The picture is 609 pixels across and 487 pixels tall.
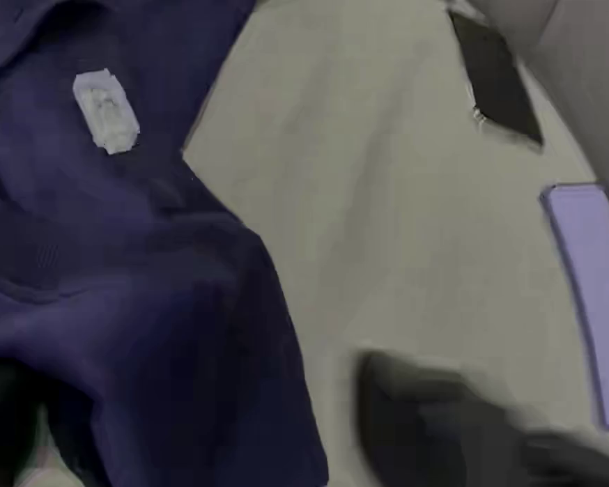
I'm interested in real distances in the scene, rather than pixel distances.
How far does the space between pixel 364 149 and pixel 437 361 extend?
0.113 meters

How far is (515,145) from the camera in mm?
255

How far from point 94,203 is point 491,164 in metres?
0.229

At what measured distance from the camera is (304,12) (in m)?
0.251

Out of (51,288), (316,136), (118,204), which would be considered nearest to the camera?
(51,288)

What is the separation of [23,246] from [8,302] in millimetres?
24

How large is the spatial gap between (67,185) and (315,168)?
11.8 cm

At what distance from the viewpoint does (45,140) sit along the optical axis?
0.142 metres

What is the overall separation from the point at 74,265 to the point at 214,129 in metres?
0.098

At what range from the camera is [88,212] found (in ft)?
0.458

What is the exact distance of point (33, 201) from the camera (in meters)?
0.135

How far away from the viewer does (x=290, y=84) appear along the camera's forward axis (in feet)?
0.706

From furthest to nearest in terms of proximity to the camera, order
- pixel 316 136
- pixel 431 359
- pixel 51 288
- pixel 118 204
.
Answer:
pixel 316 136, pixel 431 359, pixel 118 204, pixel 51 288

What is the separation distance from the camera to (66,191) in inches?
5.52

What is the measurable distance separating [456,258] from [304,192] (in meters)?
0.086

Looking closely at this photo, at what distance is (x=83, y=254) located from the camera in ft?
0.429

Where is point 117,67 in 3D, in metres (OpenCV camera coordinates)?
(-0.090, -0.087, 0.167)

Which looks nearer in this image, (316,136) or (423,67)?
(316,136)

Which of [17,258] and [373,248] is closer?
[17,258]

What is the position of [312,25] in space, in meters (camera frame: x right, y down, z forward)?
(0.012, -0.148, 0.247)

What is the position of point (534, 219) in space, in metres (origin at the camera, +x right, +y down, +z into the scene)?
(0.147, -0.009, 0.229)

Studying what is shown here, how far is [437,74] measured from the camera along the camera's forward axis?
0.262 m

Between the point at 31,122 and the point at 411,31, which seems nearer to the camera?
the point at 31,122
